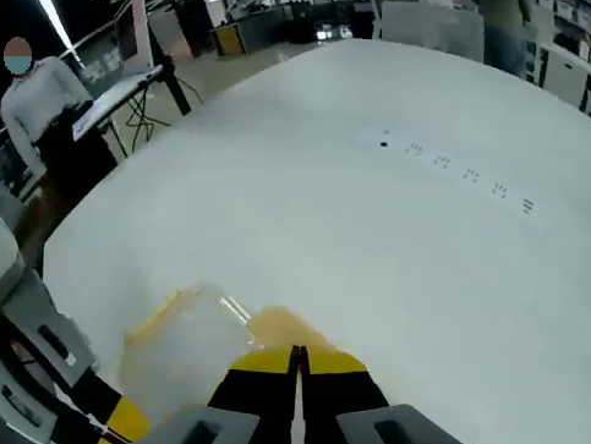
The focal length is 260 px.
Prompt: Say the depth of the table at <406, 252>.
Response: ~22.9 cm.

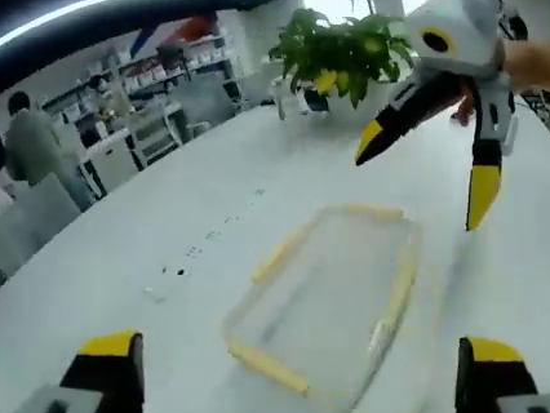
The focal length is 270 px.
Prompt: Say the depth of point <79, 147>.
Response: ~234.7 cm.

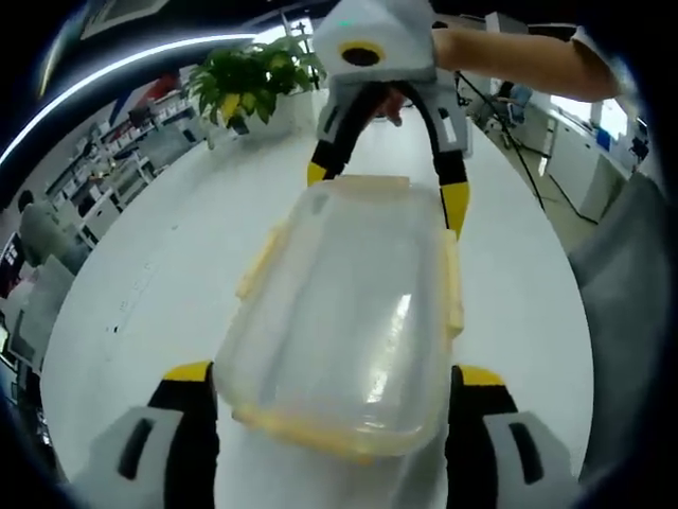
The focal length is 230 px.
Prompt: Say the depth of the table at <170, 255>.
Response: ~28.0 cm.

